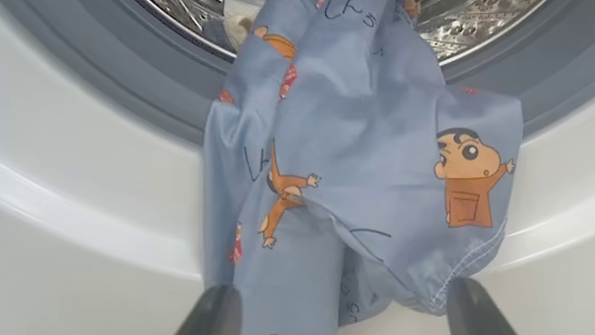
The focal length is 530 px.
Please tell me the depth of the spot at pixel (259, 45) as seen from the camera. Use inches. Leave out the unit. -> 11.6
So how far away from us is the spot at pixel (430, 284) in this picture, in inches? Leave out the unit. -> 9.2
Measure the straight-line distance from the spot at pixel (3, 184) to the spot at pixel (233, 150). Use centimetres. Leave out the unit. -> 12.4
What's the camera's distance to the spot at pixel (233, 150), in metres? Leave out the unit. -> 0.275
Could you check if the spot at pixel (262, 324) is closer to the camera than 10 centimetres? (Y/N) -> N.
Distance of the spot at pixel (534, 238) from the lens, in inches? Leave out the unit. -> 12.6
